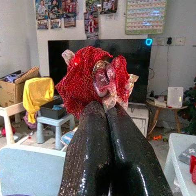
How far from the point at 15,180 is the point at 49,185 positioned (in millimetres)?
110

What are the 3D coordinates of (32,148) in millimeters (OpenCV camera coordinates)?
(-194, 148, 481)

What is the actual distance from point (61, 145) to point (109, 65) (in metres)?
1.45

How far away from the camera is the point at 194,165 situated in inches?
24.30

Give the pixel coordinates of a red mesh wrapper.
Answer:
(88,83)

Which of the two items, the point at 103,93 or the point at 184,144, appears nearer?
the point at 103,93

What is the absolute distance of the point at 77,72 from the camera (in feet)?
0.34

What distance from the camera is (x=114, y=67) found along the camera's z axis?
0.319 feet

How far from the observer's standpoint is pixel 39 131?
150.5 cm

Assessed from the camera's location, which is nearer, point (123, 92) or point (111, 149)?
point (111, 149)

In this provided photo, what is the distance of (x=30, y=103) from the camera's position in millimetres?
1399

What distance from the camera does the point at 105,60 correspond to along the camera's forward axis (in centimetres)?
10.5

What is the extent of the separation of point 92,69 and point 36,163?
0.45 metres

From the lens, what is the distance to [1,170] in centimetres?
49.0

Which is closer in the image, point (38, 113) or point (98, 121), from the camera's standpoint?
point (98, 121)

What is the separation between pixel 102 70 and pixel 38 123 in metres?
1.52

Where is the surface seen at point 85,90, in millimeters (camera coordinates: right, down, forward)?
(-8, -4, 99)

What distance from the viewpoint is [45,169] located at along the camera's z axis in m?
0.46
